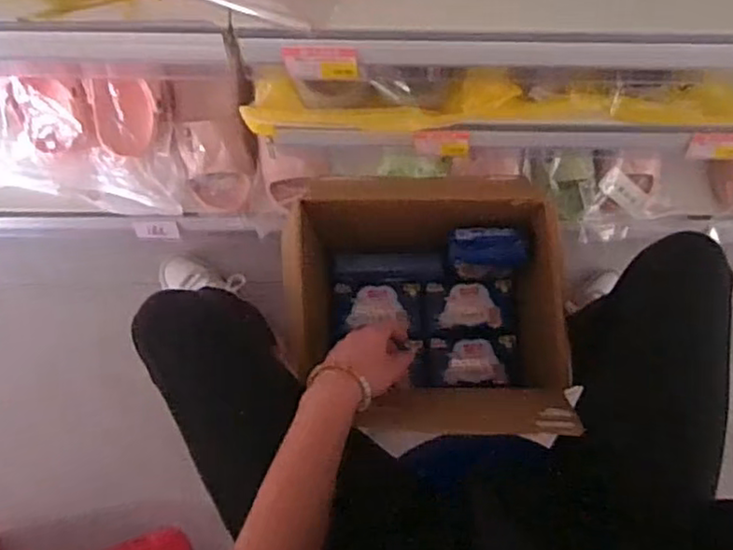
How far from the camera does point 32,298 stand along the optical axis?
148.1 cm

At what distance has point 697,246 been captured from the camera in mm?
659

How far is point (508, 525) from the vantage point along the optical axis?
61.1 centimetres

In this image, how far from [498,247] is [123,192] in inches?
24.75

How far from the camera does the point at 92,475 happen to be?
4.983 ft

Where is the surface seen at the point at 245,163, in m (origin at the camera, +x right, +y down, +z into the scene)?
(-0.187, -0.174, 1.049)

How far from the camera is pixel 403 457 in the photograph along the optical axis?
0.660m

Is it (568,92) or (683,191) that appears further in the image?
(683,191)

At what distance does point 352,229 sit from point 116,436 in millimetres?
908

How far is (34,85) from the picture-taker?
97.4cm

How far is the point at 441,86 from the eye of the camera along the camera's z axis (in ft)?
2.548

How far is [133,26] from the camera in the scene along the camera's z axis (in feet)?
2.163

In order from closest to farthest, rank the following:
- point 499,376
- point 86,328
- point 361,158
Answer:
point 499,376
point 361,158
point 86,328

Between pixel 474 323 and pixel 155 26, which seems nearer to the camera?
pixel 155 26

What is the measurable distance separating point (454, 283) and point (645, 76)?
390 mm

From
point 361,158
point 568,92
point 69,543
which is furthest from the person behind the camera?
point 69,543

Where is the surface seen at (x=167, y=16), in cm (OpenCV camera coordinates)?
(-18.6, -24.5, 64.7)

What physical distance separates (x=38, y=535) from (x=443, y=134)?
3.331 feet

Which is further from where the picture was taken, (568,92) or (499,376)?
(499,376)

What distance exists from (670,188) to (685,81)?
293 mm

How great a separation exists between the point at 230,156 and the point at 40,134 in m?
0.267

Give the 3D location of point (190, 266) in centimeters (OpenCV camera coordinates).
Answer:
(-30.6, -1.1, 117.2)

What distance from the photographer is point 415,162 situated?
3.373 ft
